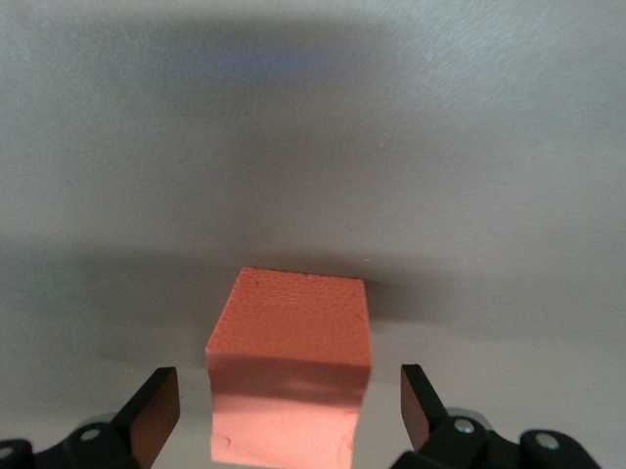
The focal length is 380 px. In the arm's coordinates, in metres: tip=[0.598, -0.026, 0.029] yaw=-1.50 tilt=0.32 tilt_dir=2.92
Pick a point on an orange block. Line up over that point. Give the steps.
Orange block: pixel (290, 349)
Where the gripper would land: (290, 373)
Error right in the image ≈ 0.003 m
Error up in the image ≈ 0.024 m
Image right, in the arm's axes = (cos(yaw), sin(yaw)) = (cos(-1.50), sin(-1.50)) = (0.071, -0.997)
Image up, in the arm's axes = (-sin(yaw), cos(yaw)) = (0.997, 0.071)
Move = error right × image right + error up × image up = 0.003 × (0.071, -0.997) + 0.024 × (0.997, 0.071) = (0.024, -0.001) m
New position = tip + move = (0.598, -0.026) + (0.024, -0.001) = (0.622, -0.027) m
Length of the move = √(0.024² + (-0.001)²) = 0.024 m
Lined up before the move (within 0.02 m)? 0.024 ≥ 0.02, so no
